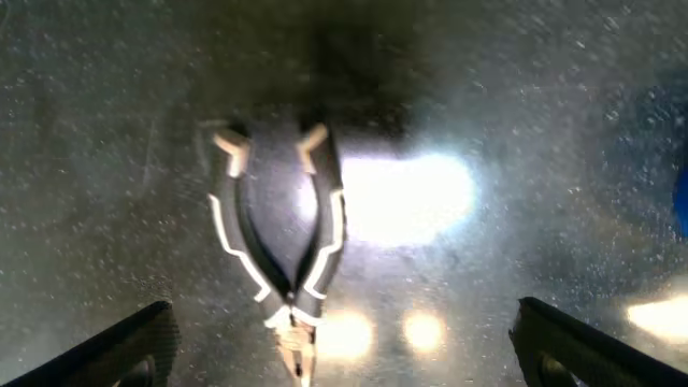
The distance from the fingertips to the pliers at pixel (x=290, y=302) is 77 mm.
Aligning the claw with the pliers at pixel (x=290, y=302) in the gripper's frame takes 26 mm to the left and 47 mm down.
